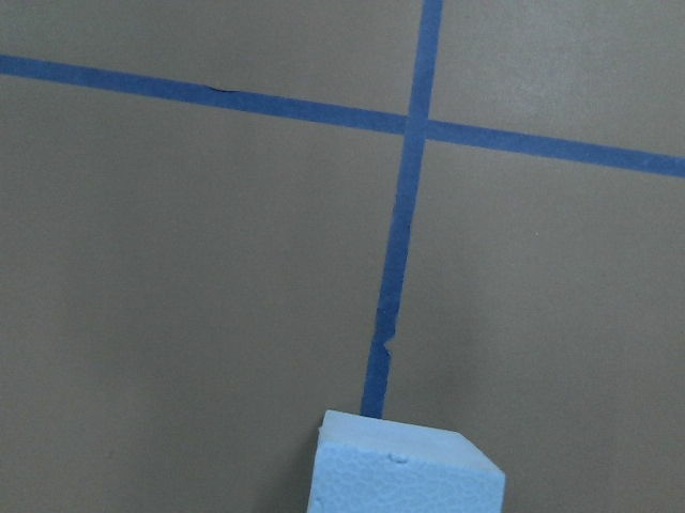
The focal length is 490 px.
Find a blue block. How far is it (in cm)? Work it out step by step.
Position in the image: (377, 465)
Endpoints: (314, 460), (503, 488)
Span in the image = √((503 - 314)² + (488 - 460)²) = 191 px
True span ≈ 5.8 cm
Distance from the camera = focal length · true span / span in the image = 490 · 5.8 / 191 = 14.9 cm
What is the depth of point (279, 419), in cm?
21.3
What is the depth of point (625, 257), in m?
0.223
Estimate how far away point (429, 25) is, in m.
0.240
